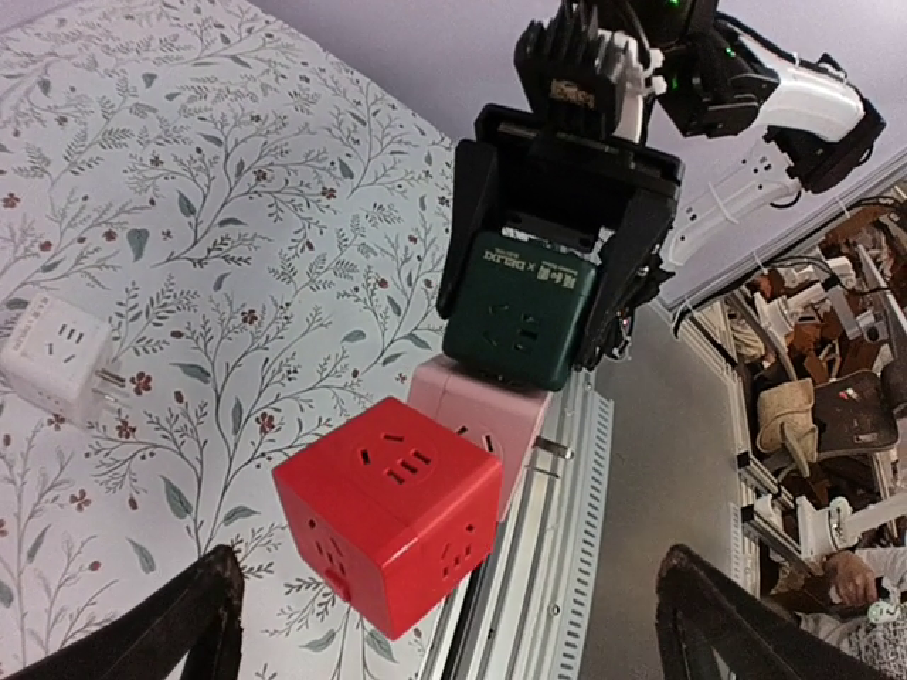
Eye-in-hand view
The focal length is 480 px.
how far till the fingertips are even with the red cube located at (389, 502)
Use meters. 0.048 meters.
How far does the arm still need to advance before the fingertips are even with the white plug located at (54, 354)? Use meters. 0.125 meters.
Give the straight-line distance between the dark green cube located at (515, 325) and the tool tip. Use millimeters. 122 millimeters.
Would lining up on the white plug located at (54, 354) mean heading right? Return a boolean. False
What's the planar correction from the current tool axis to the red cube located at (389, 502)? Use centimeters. Left: 1.9 centimeters, then down: 2.3 centimeters.
